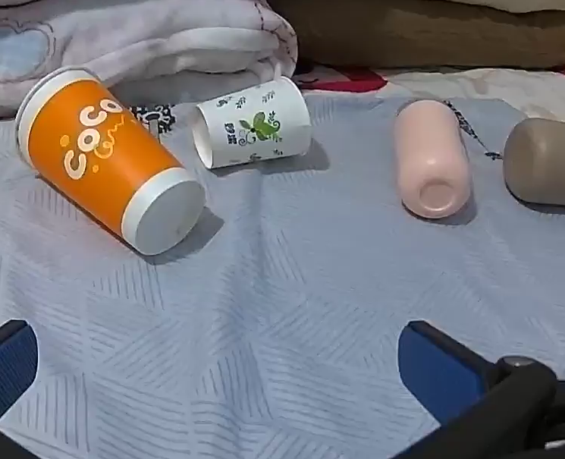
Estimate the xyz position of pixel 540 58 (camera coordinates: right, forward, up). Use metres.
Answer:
(0.421, 0.814, 0.264)

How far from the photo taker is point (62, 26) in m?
0.45

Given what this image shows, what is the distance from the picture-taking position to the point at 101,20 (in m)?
0.46

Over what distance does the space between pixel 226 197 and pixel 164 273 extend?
0.291 ft

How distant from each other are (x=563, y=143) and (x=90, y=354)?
41.5 centimetres

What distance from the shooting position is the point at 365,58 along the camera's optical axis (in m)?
0.71

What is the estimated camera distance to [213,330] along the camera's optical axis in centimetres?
31.2

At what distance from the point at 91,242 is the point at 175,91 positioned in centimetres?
20.8

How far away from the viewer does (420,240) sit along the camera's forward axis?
0.42 metres

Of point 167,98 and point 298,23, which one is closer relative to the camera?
point 167,98

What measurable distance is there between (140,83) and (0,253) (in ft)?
0.75

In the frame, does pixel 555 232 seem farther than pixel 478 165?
No

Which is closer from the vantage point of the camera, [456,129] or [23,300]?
[23,300]

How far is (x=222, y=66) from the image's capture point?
0.52m

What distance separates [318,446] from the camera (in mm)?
273

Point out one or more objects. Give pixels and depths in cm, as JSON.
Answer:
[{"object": "blue cloth", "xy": [281, 287], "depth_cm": 36.1}]

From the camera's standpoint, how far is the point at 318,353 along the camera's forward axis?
0.32m

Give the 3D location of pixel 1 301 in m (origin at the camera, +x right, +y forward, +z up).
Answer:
(-0.167, 0.309, -0.045)
